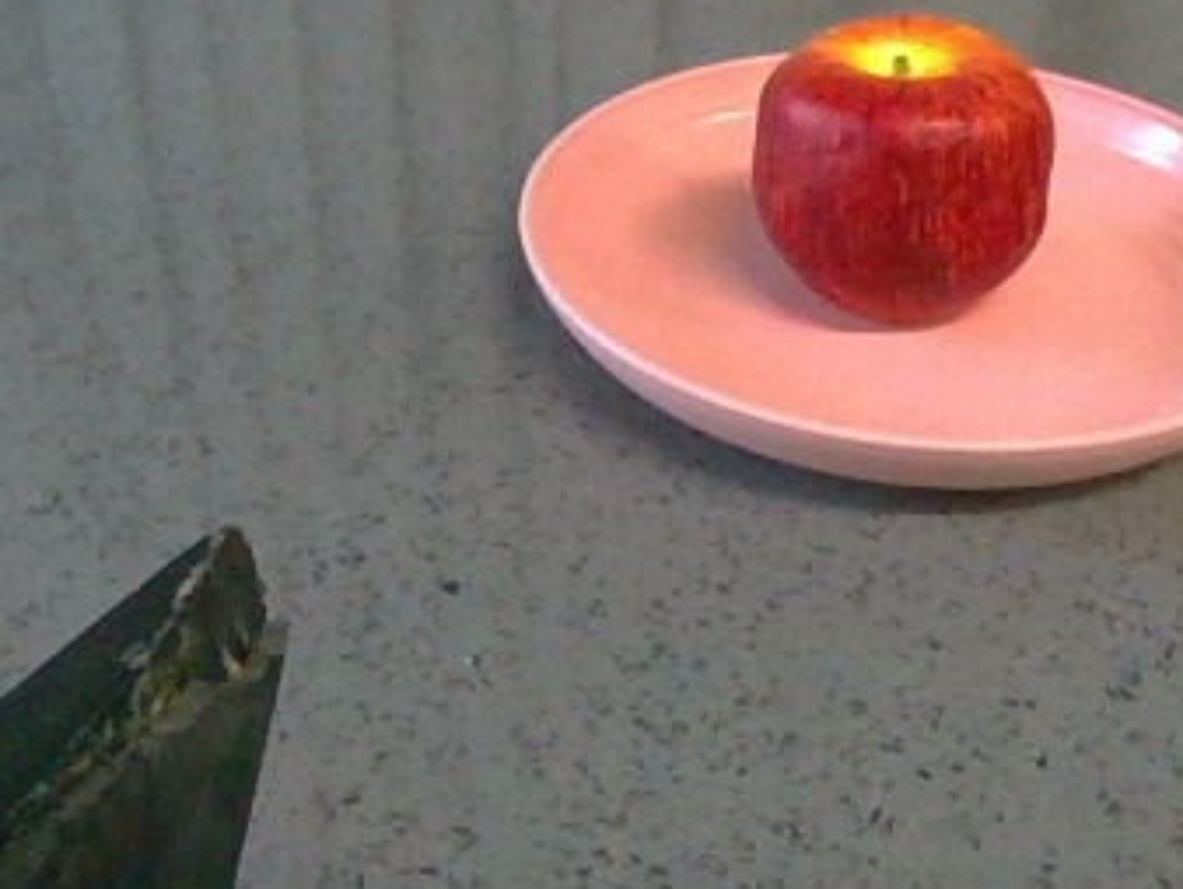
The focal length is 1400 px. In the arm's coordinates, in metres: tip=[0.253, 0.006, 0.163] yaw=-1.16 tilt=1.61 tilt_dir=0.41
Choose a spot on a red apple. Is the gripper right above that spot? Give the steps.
Red apple: pixel (901, 169)
Where the gripper would land: below the picture
Error right in the picture ≈ 0.038 m
Error up in the picture ≈ 0.197 m
Picture right, in the arm's axes = (cos(yaw), sin(yaw)) = (cos(-1.16), sin(-1.16)) = (0.399, -0.917)
Picture up, in the arm's axes = (-sin(yaw), cos(yaw)) = (0.917, 0.399)
Move = error right · picture right + error up · picture up = 0.038 · (0.399, -0.917) + 0.197 · (0.917, 0.399) = (0.196, 0.044) m
New position = tip + move = (0.253, 0.006) + (0.196, 0.044) = (0.449, 0.050) m
Length of the move = √(0.196² + 0.044²) = 0.201 m
Lined up (within 0.02 m)? 0.201 ≥ 0.02, so no
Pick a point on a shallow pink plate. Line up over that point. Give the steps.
Shallow pink plate: pixel (1174, 313)
Where the gripper would land: below the picture
Error right in the picture ≈ 0.114 m
Error up in the picture ≈ 0.219 m
Picture right, in the arm's axes = (cos(yaw), sin(yaw)) = (cos(-1.16), sin(-1.16)) = (0.399, -0.917)
Picture up, in the arm's axes = (-sin(yaw), cos(yaw)) = (0.917, 0.399)
Move = error right · picture right + error up · picture up = 0.114 · (0.399, -0.917) + 0.219 · (0.917, 0.399) = (0.246, -0.017) m
New position = tip + move = (0.253, 0.006) + (0.246, -0.017) = (0.499, -0.011) m
Length of the move = √(0.246² + (-0.017)²) = 0.247 m
Already lined up (within 0.02 m)? 0.247 ≥ 0.02, so no
